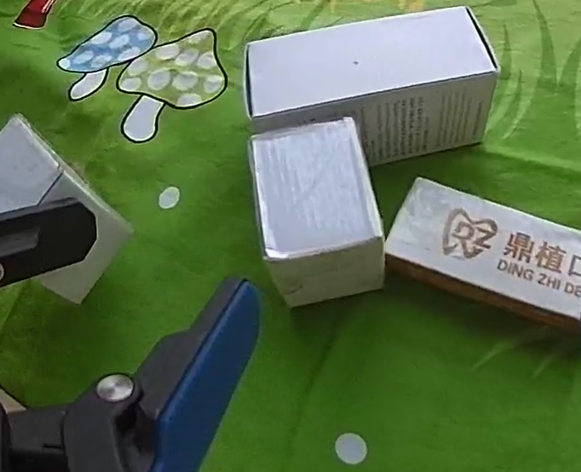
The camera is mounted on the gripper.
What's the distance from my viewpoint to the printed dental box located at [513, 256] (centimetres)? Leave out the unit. 15.2
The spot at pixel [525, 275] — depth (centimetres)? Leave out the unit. 14.9
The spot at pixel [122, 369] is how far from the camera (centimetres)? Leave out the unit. 17.6
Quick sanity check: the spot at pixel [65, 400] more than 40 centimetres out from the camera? no
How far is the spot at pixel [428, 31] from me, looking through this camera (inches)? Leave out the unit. 6.5
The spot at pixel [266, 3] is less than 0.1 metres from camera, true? no
